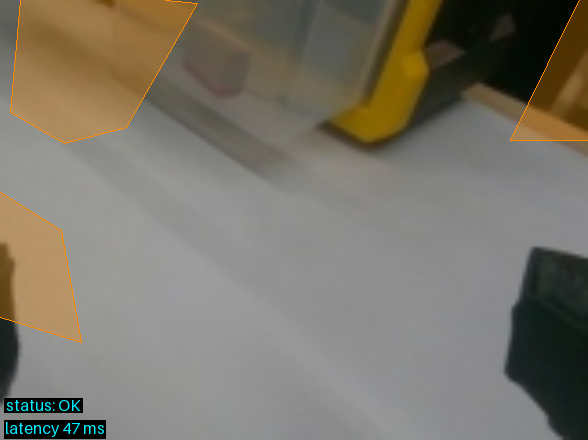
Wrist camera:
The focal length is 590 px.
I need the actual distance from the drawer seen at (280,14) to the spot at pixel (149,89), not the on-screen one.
4.8 inches

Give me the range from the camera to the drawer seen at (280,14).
9.1 inches

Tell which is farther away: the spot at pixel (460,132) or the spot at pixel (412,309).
The spot at pixel (460,132)

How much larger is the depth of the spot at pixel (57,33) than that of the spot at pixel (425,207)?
2.0 inches

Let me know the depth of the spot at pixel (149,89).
12.8 inches

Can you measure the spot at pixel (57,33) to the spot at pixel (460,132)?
10.1 inches

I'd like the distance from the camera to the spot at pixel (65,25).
14.3 inches

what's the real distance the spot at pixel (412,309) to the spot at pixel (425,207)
3.1 inches

